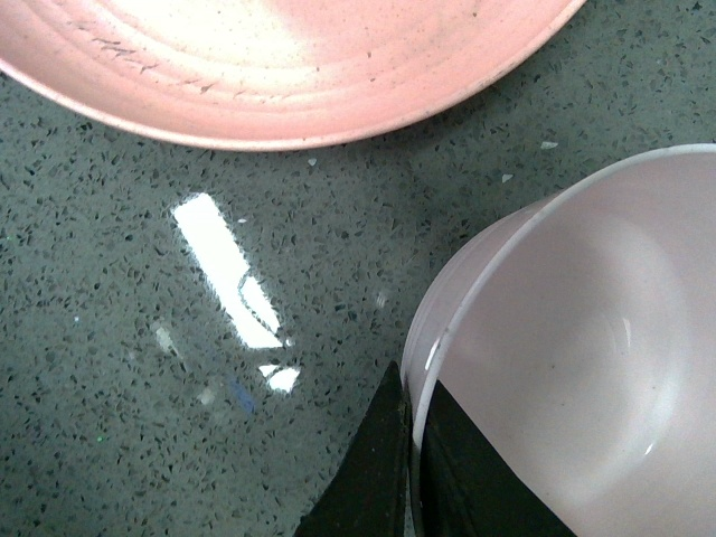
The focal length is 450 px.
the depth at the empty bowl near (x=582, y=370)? About 141 millimeters
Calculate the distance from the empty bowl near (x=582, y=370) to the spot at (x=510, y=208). About 58 millimeters
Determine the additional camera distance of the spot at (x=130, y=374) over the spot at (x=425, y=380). About 71 millimeters
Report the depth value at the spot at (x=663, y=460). About 134 millimeters
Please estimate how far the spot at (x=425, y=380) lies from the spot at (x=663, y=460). About 104 millimeters
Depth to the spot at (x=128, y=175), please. About 150 millimeters
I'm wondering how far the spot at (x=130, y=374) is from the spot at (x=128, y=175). About 68 millimeters
